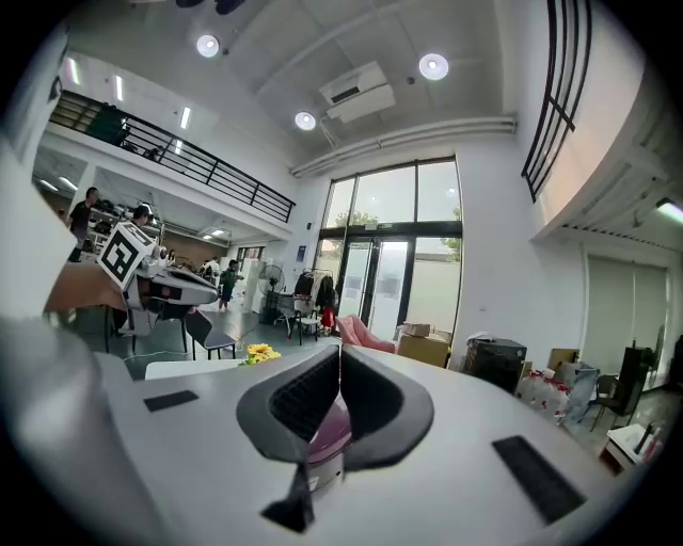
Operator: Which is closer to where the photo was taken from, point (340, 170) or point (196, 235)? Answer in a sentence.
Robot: Comparing point (340, 170) and point (196, 235), the smaller distance from the camera belongs to point (340, 170).
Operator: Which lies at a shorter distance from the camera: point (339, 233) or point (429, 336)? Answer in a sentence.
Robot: Comparing point (339, 233) and point (429, 336), the smaller distance from the camera belongs to point (429, 336).
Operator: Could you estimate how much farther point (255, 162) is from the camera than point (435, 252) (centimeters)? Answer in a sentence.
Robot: The range offset of point (255, 162) beyond point (435, 252) is 102 centimetres.
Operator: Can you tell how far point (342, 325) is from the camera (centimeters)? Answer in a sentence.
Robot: Point (342, 325) lies at roughly 169 centimetres from the camera.
